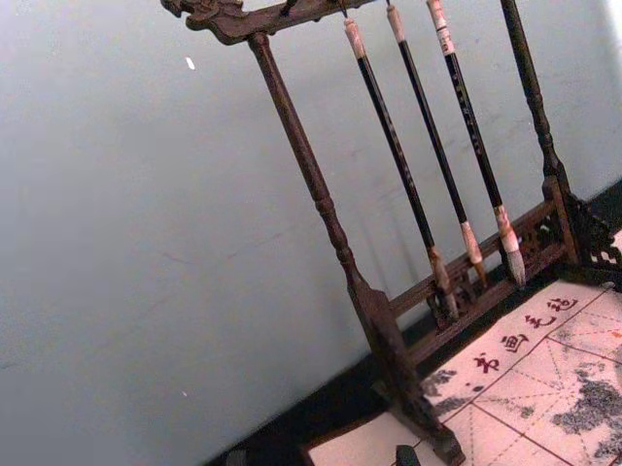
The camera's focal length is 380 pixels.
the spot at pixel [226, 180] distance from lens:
14 inches.
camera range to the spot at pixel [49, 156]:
12 inches.
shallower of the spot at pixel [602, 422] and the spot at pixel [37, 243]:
The spot at pixel [602, 422].
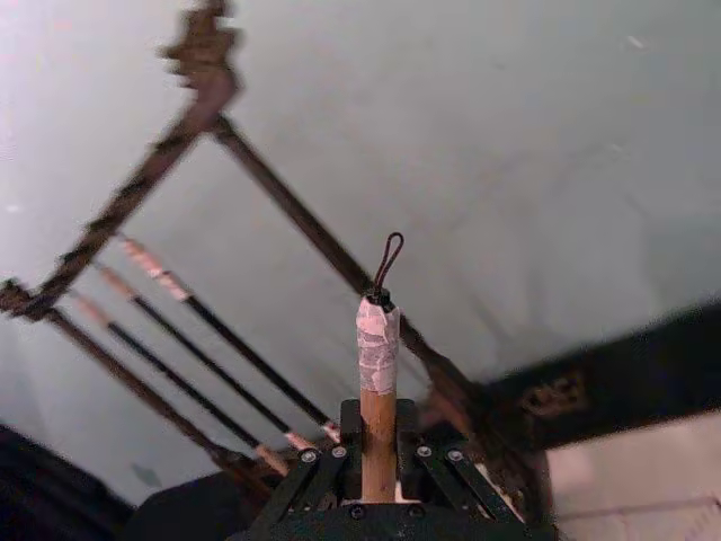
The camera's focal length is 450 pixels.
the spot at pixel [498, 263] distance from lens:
15 inches.
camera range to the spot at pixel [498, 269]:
15 inches.
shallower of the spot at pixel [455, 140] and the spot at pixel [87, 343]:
The spot at pixel [455, 140].
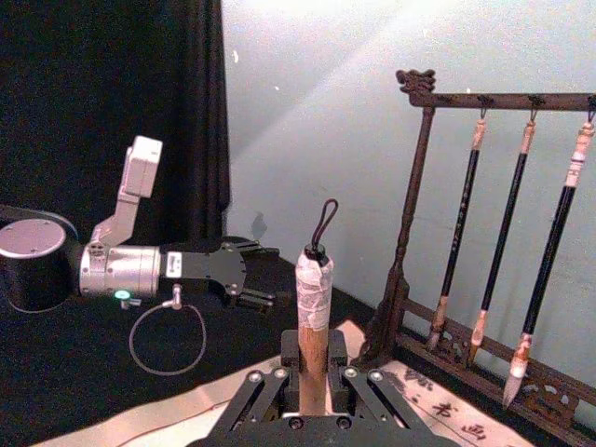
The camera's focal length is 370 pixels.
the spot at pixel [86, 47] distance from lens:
31 inches.
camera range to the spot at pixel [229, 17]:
36 inches.
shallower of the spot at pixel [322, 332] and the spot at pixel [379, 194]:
The spot at pixel [322, 332].
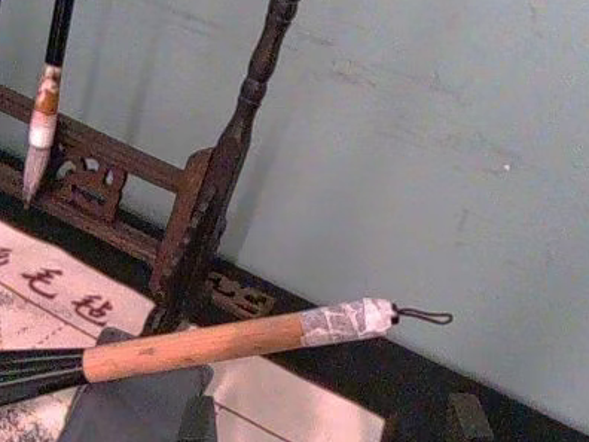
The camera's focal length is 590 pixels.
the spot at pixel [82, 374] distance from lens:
8 inches.
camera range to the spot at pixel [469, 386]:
17 inches.
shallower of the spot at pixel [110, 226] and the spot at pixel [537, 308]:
The spot at pixel [110, 226].
